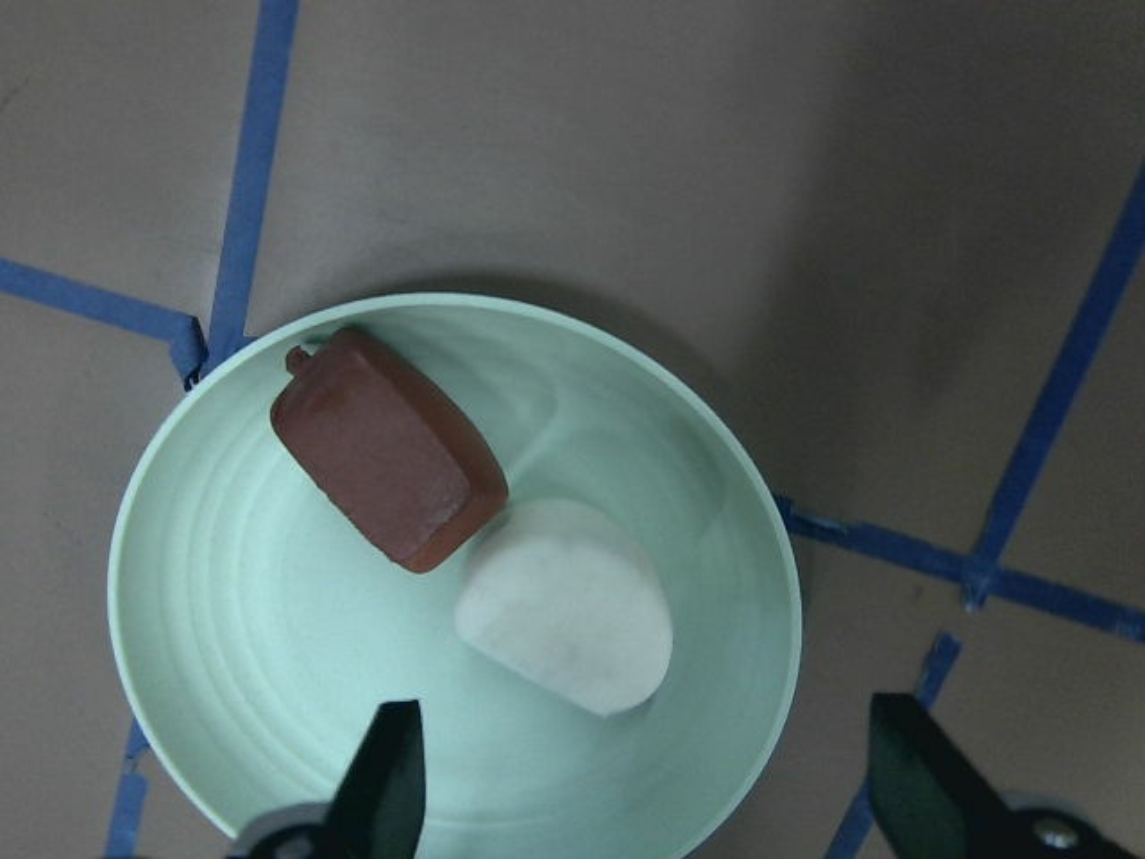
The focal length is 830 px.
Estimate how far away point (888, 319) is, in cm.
22.3
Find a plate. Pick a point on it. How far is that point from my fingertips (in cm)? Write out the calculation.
Where the fingertips would meet: at (641, 729), depth ≈ 16.0 cm
Plate: at (263, 627), depth ≈ 25.0 cm
Ahead = object depth - fingertip depth = 25.0 - 16.0 = 9.0 cm
Right of the fingertips ≈ -10.7 cm
Down from the fingertips ≈ 0.2 cm
Straight-line distance = √(ahead² + right² + down²) = √(9.0² + (-10.7)² + 0.2²) = 14.0 cm
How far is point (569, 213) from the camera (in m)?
0.219
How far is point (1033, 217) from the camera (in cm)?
21.5
